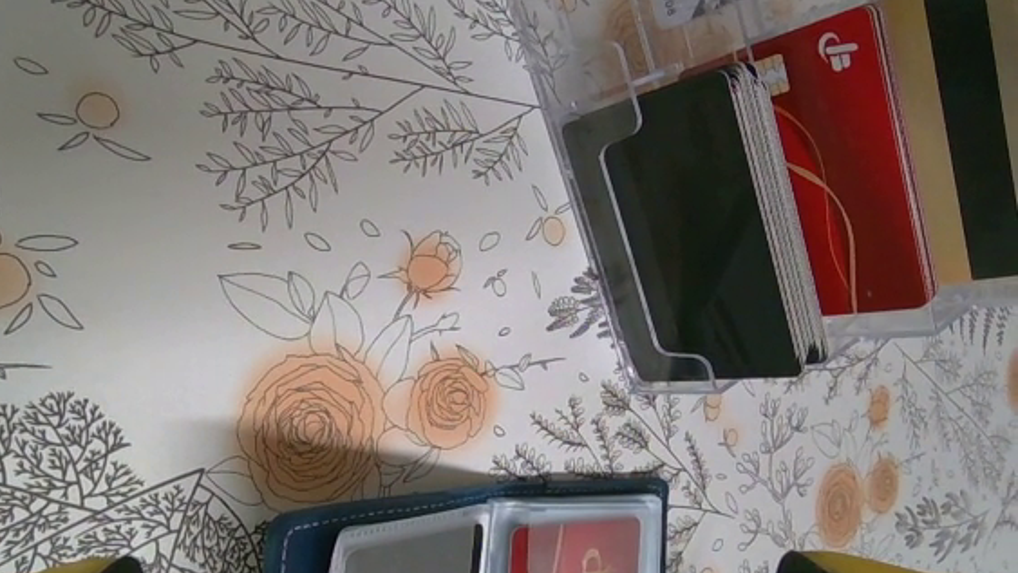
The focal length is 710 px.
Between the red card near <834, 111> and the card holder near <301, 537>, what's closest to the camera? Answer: The card holder
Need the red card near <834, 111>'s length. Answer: 8.5 cm
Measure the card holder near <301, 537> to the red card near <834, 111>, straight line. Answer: 17.9 cm
